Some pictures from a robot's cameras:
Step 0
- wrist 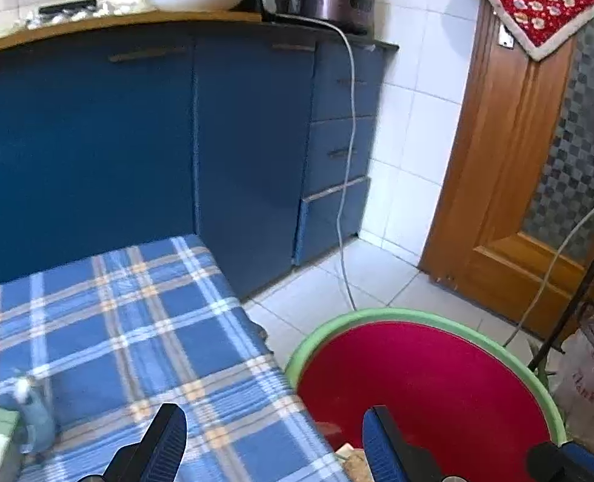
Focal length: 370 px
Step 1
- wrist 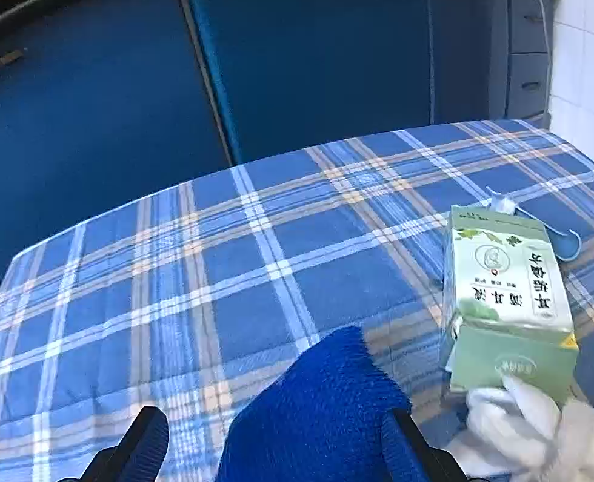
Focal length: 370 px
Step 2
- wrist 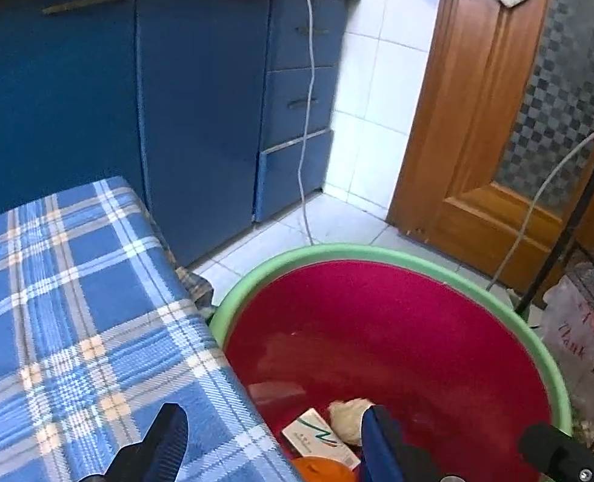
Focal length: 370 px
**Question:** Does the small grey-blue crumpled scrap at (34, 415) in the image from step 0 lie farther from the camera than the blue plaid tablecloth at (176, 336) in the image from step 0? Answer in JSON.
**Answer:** {"value": false}

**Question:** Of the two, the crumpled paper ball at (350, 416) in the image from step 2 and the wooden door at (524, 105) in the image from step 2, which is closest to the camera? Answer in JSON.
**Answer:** {"value": "crumpled paper ball"}

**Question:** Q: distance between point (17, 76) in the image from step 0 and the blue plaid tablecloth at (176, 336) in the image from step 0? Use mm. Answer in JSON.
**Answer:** {"value_mm": 466}

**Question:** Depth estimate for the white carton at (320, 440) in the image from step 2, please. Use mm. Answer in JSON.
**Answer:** {"value_mm": 374}

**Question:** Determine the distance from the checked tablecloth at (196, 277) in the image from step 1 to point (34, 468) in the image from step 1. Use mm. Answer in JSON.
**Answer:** {"value_mm": 152}

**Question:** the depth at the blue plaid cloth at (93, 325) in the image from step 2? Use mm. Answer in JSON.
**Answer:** {"value_mm": 178}

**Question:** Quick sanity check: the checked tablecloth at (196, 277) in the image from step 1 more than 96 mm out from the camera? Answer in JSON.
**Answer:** {"value": true}

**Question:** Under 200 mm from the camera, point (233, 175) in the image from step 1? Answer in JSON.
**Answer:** {"value": false}

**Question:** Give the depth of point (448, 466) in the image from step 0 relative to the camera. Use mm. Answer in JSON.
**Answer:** {"value_mm": 363}

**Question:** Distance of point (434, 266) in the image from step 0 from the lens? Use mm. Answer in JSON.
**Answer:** {"value_mm": 1274}

